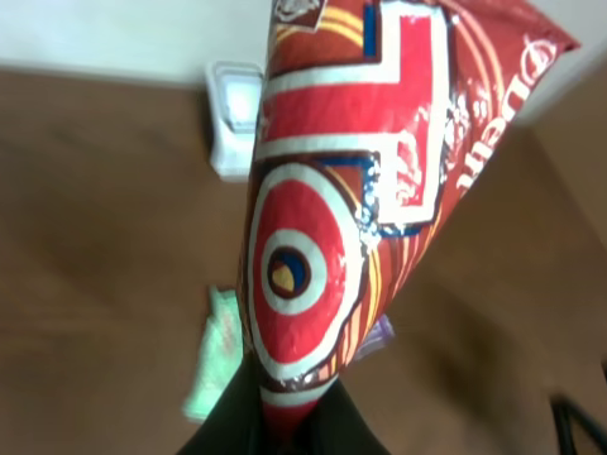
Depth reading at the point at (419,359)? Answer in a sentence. In this image, the depth of the point at (419,359) is roughly 54.4 centimetres.
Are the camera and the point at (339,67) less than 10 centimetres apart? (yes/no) Yes
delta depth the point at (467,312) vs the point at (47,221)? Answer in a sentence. The depth offset of the point at (467,312) relative to the point at (47,221) is 20.4 centimetres.
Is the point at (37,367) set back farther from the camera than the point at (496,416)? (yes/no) No
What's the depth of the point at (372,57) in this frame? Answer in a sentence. The depth of the point at (372,57) is 6.9 centimetres.
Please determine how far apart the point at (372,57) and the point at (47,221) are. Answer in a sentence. Going straight from the point at (372,57) to the point at (47,221) covers 44.9 centimetres.
